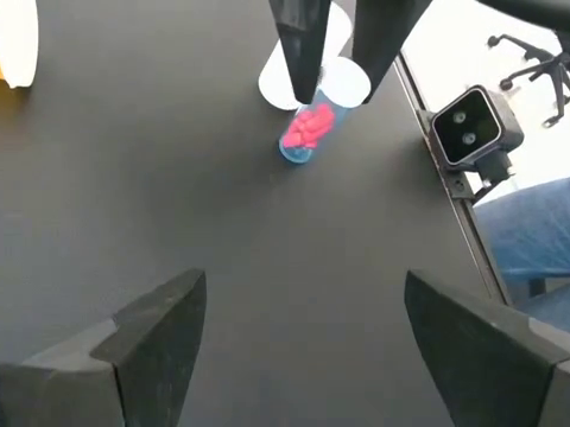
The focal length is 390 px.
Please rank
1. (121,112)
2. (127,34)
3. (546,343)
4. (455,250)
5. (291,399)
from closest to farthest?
(546,343)
(291,399)
(121,112)
(127,34)
(455,250)

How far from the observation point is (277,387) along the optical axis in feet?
0.557

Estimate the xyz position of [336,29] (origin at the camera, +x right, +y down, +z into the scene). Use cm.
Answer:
(2.7, -9.9, 20.7)

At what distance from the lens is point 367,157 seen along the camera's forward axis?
0.262 metres

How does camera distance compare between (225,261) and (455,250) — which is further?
(455,250)

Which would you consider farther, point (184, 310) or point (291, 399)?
point (291, 399)

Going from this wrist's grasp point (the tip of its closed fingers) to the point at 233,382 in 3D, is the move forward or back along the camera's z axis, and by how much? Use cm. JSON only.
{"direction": "forward", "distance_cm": 5.3}

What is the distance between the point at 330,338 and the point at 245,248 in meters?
0.062

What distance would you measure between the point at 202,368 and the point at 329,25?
0.593 feet

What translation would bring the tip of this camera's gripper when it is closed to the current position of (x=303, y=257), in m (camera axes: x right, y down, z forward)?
(0.003, 0.004, 0.096)

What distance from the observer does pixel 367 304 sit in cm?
21.0

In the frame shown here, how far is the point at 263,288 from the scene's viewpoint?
18.7cm

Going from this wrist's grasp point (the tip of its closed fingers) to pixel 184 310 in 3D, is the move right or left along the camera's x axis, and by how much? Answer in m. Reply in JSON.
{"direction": "left", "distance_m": 0.029}

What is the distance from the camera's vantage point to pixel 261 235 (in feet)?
0.657

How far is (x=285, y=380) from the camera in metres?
0.173

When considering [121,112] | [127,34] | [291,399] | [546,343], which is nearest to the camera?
[546,343]

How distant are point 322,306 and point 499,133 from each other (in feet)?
0.540

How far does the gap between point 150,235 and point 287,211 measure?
75 mm

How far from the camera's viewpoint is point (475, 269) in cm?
26.0

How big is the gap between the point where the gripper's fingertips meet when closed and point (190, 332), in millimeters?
36

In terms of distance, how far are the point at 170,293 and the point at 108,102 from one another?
14.8 centimetres

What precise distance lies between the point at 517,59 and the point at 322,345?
3057 millimetres

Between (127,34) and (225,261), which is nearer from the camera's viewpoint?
(225,261)

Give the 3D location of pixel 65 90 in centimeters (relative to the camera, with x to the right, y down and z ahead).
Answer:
(-10.9, -6.1, 18.7)

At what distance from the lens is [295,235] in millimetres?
209

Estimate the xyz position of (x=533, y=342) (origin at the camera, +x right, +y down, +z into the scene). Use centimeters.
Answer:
(4.2, 2.2, 6.6)

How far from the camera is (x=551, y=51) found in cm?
239.7
